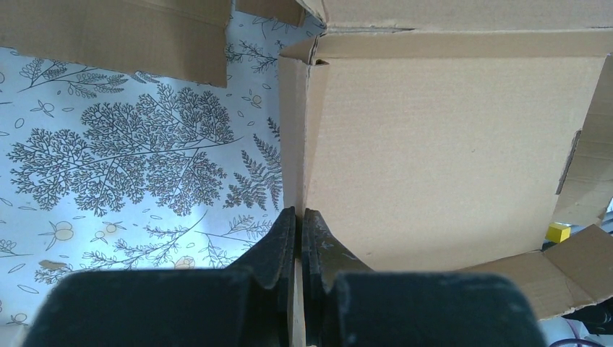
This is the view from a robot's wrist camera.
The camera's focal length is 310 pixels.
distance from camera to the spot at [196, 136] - 10.1 inches
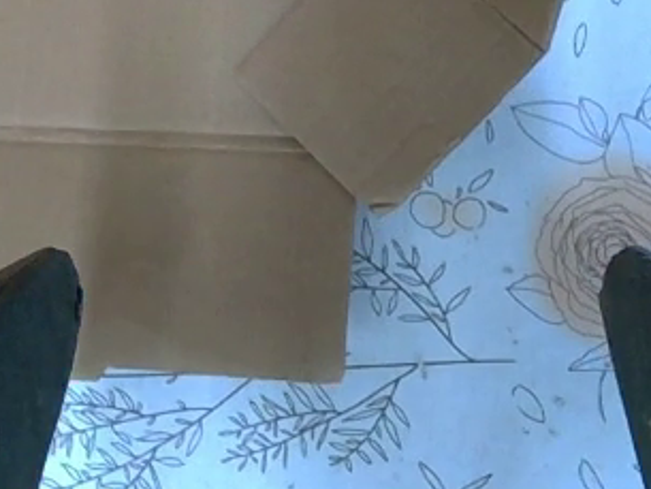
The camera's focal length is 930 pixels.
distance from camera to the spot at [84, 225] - 9.7 inches
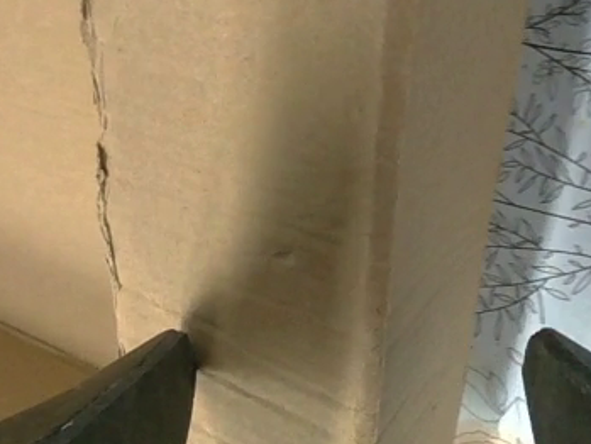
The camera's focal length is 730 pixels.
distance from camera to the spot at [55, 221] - 9.7 inches
